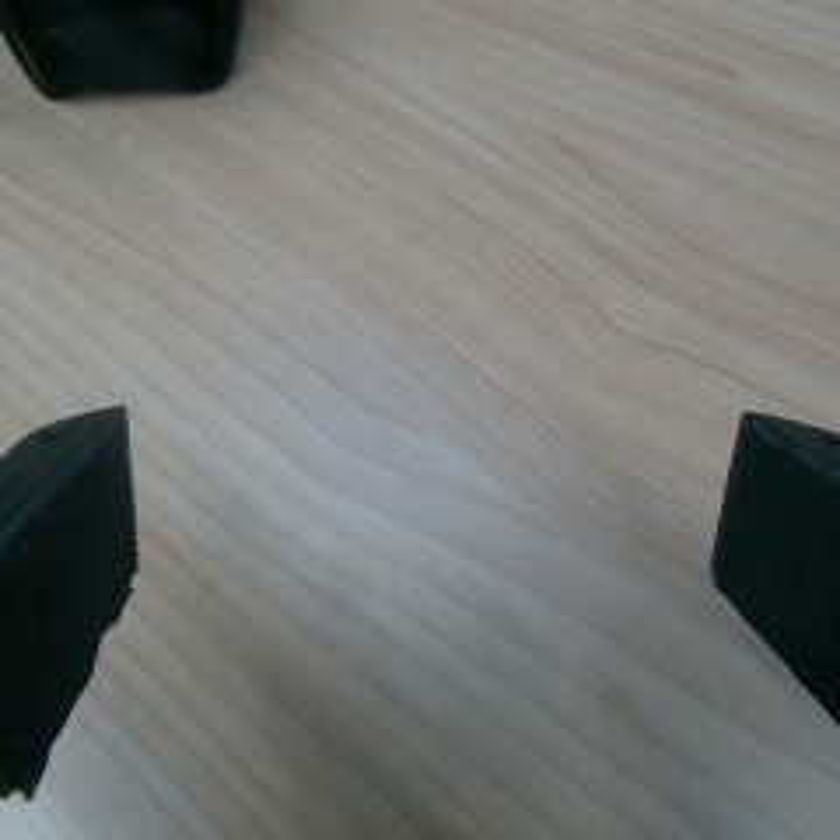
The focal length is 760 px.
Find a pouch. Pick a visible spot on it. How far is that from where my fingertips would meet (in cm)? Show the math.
Where the fingertips would meet: at (409, 463), depth: about 11.2 cm
Pouch: at (117, 43), depth: about 20.6 cm
Ahead = object depth - fingertip depth = 20.6 - 11.2 = 9.4 cm
Right of the fingertips: about -7.2 cm
Down from the fingertips: about -10.9 cm
Distance = sqrt(ahead^2 + right^2 + down^2) = sqrt(9.4^2 + (-7.2)^2 + (-10.9)^2) = 16.1 cm
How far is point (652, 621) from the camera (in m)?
0.129
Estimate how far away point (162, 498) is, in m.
0.146
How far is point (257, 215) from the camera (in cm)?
18.9
